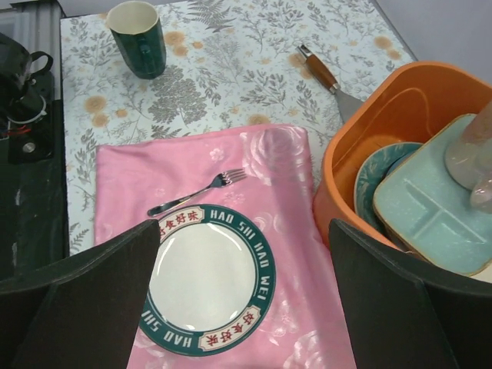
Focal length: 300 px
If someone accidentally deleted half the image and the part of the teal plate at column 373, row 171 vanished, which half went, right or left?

Right.

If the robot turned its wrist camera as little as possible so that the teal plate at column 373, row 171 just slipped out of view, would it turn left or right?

Left.

